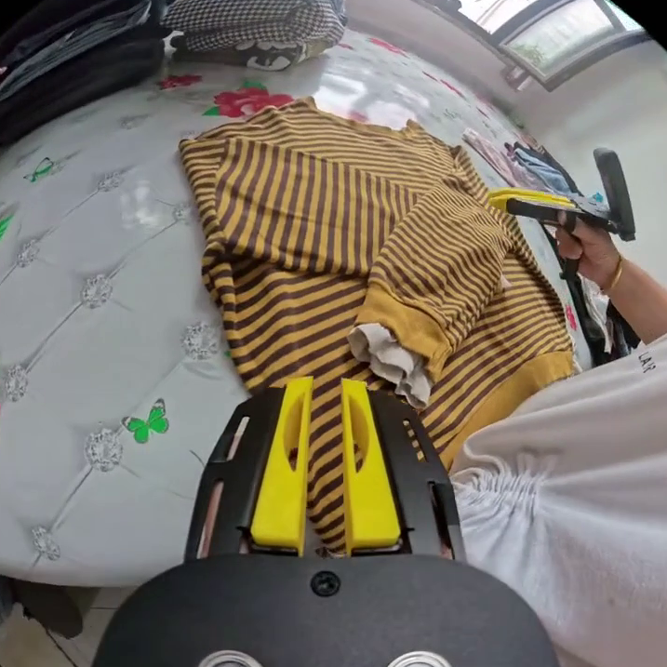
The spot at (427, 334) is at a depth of 0.266 metres.
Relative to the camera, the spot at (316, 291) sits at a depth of 0.253 metres.
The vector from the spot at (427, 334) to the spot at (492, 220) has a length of 0.341 metres.
